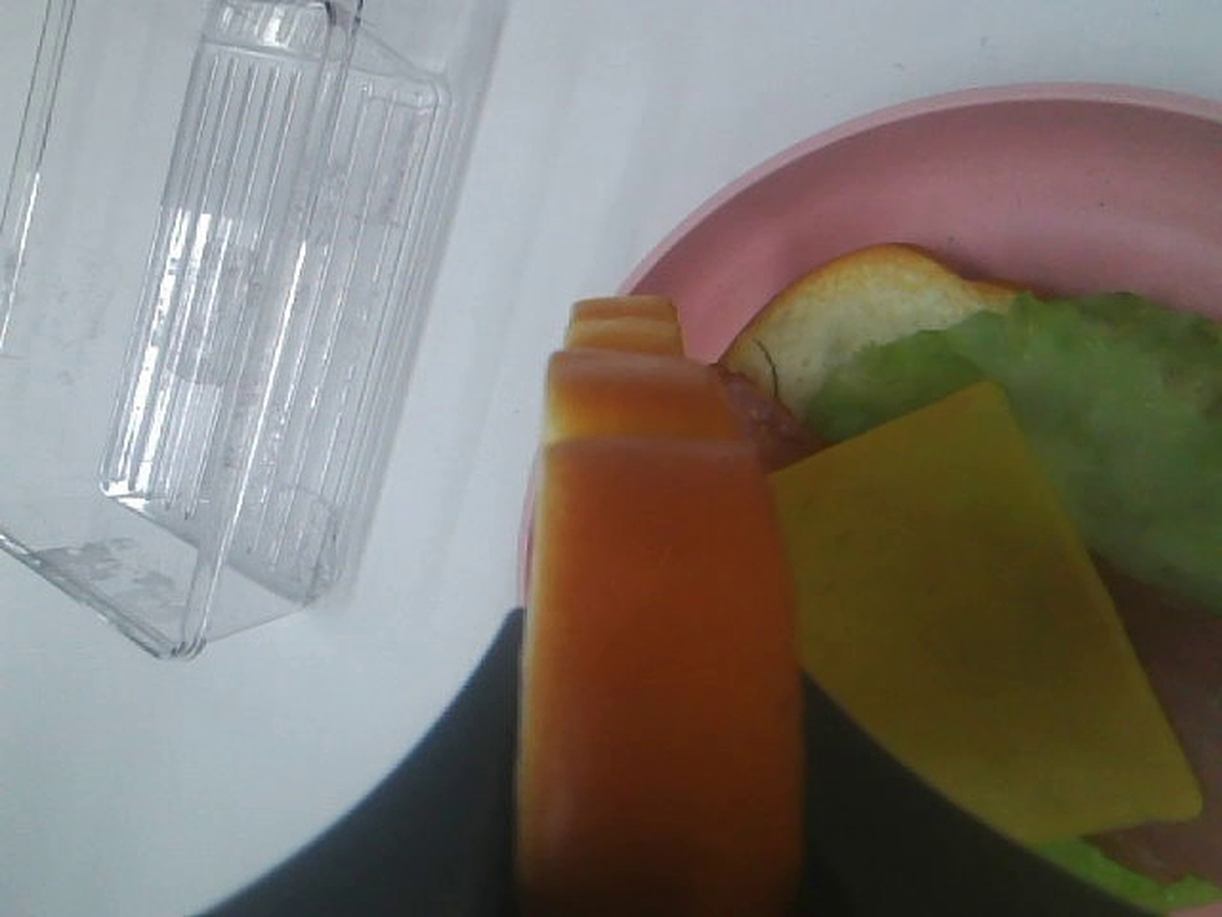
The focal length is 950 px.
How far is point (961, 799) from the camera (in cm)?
18.4
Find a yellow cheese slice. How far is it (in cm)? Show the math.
Position in the image: (961, 625)
Edge pixels: (864, 435), (1055, 838)
Size in pixels = √((1055 - 864)² + (838 - 435)²) = 446 px
Actual size ≈ 8.1 cm
Distance = focal length × actual size / size in pixels = 950 × 8.1 / 446 = 17.3 cm
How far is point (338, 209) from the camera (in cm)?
30.4
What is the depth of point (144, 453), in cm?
36.1
